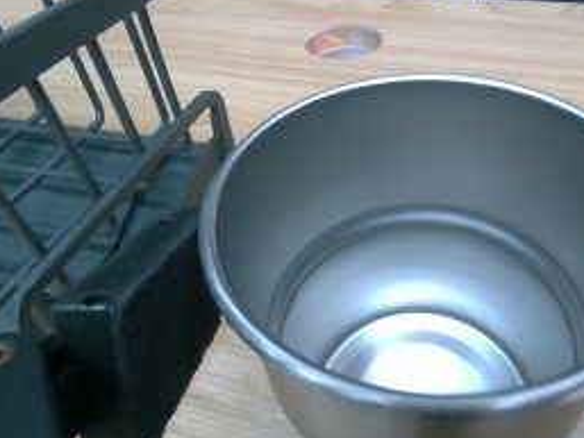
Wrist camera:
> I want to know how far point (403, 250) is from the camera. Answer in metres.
About 0.123 metres
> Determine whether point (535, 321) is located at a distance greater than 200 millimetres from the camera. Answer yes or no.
No
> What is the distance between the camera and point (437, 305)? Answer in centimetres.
About 12.6 centimetres
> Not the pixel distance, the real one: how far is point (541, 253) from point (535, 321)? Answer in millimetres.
About 17 millimetres
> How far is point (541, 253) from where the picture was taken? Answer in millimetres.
About 102 millimetres
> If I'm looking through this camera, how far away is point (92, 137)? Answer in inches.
About 7.4 inches
